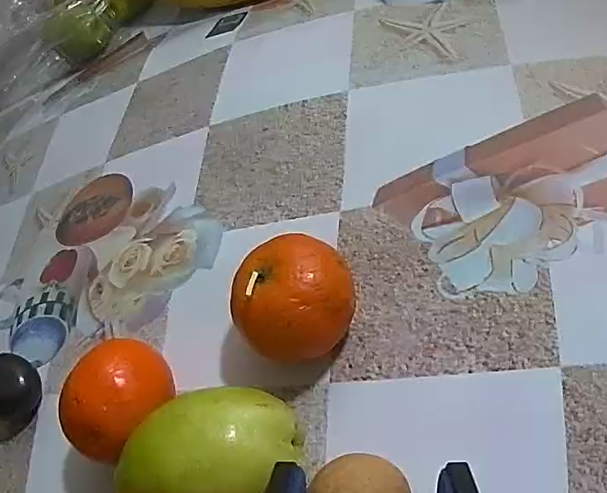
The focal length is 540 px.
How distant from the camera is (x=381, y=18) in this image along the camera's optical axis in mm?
239

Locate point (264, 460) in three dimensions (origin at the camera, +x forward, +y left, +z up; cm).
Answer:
(12.2, 1.0, -5.1)

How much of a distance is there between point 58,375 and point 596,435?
7.95 inches

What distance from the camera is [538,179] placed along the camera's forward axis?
6.33 inches

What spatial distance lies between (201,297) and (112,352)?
46 mm

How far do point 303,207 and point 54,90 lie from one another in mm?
279

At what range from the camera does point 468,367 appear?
5.48 inches

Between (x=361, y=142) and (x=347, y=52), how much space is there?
0.059 meters

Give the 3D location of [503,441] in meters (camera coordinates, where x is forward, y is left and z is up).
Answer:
(0.124, -0.051, -0.049)

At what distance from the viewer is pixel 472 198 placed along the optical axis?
0.167m

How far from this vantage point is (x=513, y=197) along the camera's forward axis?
0.529ft

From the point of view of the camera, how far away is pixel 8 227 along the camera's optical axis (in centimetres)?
29.0

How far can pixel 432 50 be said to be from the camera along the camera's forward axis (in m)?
0.213

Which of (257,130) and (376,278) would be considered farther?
(257,130)

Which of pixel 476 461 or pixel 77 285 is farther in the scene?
pixel 77 285

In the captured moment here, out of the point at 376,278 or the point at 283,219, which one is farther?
the point at 283,219

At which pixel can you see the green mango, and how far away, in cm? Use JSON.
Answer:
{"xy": [207, 455], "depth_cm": 12.1}

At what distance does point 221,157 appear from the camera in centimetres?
22.9
